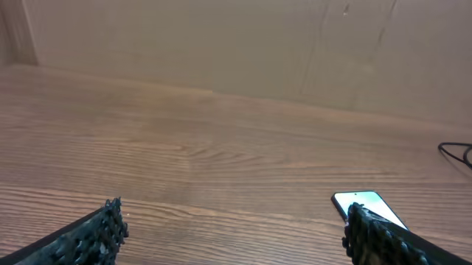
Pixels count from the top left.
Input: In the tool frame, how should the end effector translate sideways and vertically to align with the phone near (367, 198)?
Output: You'd move 19.1 centimetres right and 16.6 centimetres down.
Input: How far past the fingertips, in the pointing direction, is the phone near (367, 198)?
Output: Around 19.8 centimetres forward.
